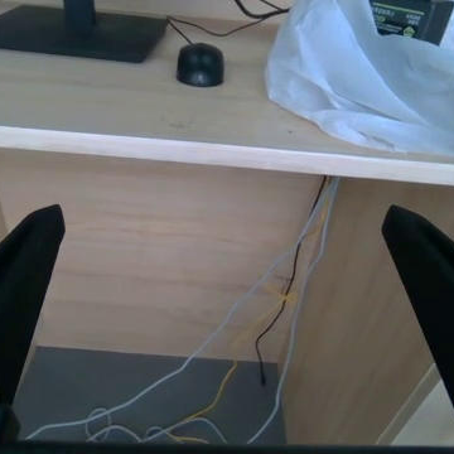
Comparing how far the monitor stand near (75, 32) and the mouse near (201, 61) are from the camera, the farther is the monitor stand.
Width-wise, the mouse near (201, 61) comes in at 4.6 cm.
